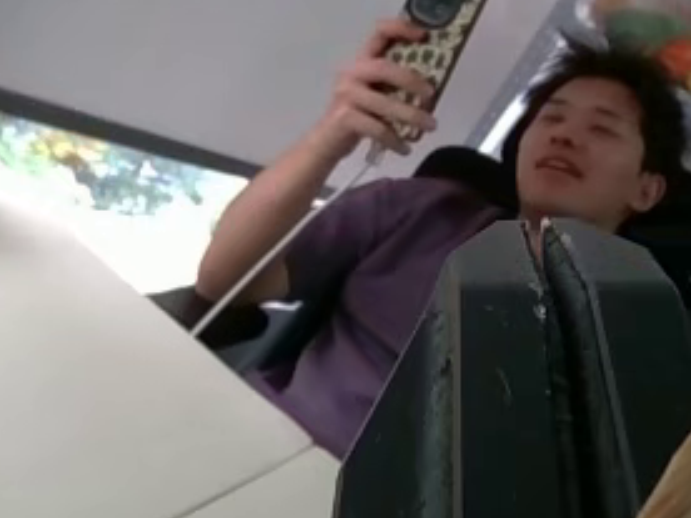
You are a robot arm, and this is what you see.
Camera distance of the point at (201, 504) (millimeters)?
521

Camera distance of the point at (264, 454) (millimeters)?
613

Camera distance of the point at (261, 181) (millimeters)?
1036

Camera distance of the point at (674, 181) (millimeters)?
1064

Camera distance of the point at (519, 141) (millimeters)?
1101

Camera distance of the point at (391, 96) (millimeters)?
927

